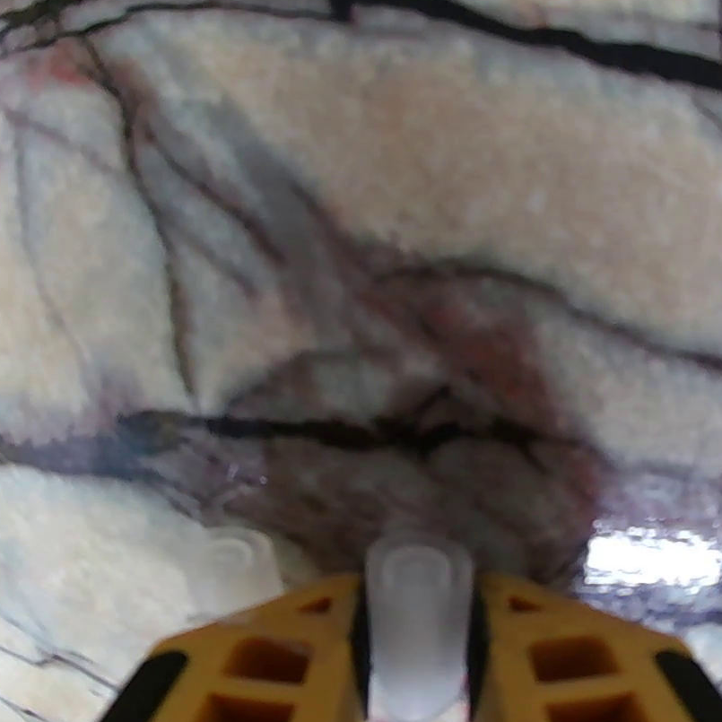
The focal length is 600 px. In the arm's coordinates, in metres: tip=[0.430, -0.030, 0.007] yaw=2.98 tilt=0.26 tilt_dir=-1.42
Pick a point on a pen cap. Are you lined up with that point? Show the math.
Pen cap: at (419, 628)
Where the gripper would land: (390, 574)
Error right in the image: about 0.006 m
Error up in the image: about 0.002 m
Image right, in the arm's axes = (cos(yaw), sin(yaw)) = (cos(2.98), sin(2.98)) = (-0.987, 0.161)
Image up, in the arm's axes = (-sin(yaw), cos(yaw)) = (-0.161, -0.987)
Move = error right * image right + error up * image up = 0.006 * (-0.987, 0.161) + 0.002 * (-0.161, -0.987) = (-0.006, -0.001) m
Target = tip + move = (0.430, -0.030) + (-0.006, -0.001) = (0.424, -0.031) m
Length of the move = sqrt((-0.006)^2 + (-0.001)^2) = 0.006 m
Lined up (within 0.02 m)? 0.006 < 0.02, so yes
